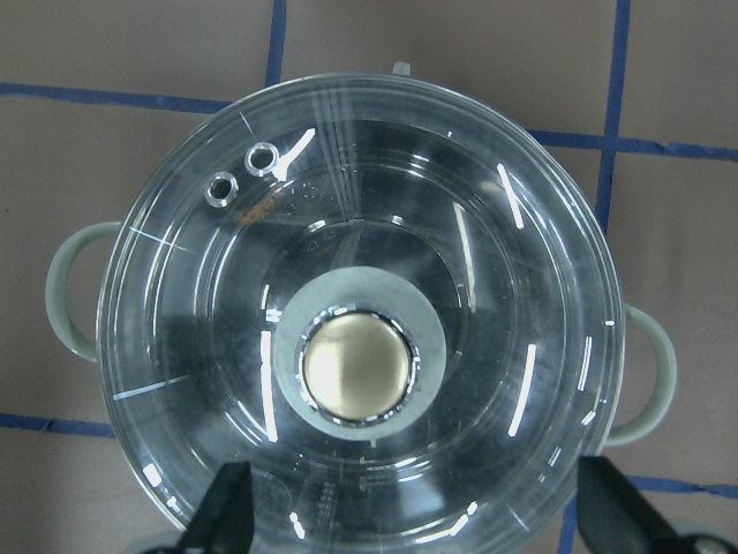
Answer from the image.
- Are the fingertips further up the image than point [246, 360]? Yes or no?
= No.
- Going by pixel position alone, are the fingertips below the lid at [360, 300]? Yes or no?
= Yes.
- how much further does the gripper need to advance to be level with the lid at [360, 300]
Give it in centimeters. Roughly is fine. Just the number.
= 4
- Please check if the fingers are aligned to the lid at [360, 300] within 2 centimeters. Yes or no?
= No.
